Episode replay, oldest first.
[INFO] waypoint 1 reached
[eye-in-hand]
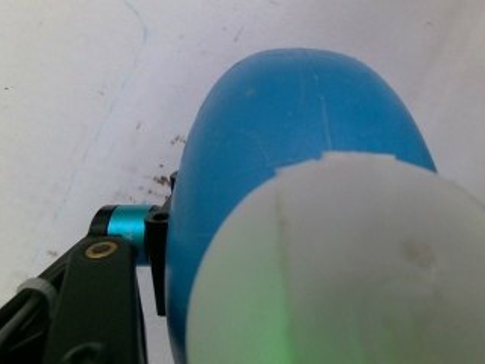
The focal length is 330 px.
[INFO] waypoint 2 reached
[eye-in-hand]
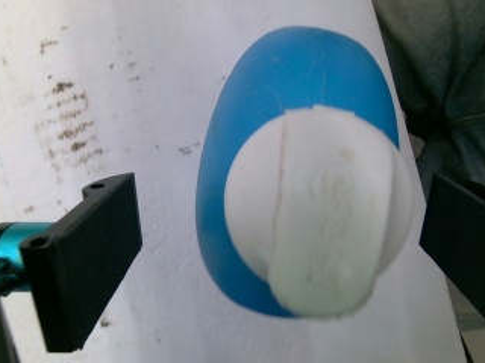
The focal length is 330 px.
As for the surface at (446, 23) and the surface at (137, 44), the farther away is the surface at (446, 23).
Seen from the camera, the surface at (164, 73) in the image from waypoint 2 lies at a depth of 9.6 inches.
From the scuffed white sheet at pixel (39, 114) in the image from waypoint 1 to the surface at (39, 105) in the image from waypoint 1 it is 0.3 inches.
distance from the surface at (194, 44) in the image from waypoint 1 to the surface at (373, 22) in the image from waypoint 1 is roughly 5.7 inches
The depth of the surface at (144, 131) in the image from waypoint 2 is 9.7 inches.
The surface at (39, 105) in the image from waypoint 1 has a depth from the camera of 10.1 inches.
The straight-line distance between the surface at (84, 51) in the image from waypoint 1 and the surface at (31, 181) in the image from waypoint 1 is 4.2 inches.
